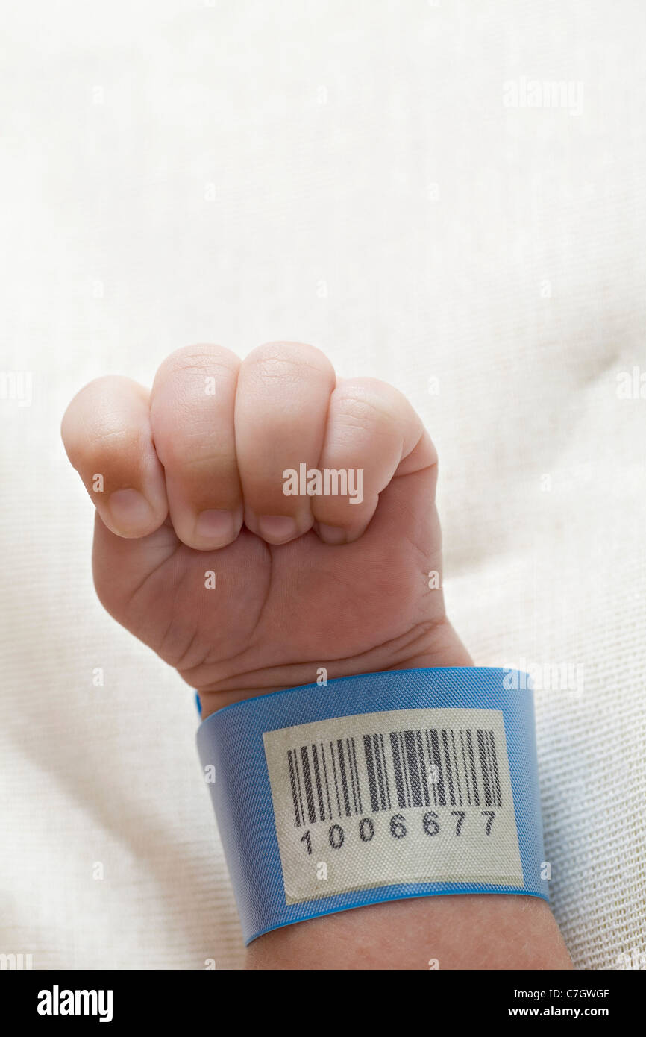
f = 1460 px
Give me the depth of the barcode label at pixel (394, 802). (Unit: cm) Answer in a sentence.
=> The barcode label at pixel (394, 802) appears at a camera distance of 16.2 cm.
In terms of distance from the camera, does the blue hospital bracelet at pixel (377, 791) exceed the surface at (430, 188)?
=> No.
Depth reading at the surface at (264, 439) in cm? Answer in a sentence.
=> The distance from the camera to the surface at (264, 439) is 15.3 cm.
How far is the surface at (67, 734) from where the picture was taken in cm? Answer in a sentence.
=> The z-distance from the camera to the surface at (67, 734) is 18.3 cm.
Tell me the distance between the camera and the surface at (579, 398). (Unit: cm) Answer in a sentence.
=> The picture puts the surface at (579, 398) at a depth of 19.8 cm.
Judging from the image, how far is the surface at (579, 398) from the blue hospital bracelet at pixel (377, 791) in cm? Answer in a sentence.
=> The blue hospital bracelet at pixel (377, 791) lies at a distance from the surface at (579, 398) of about 6.5 cm.
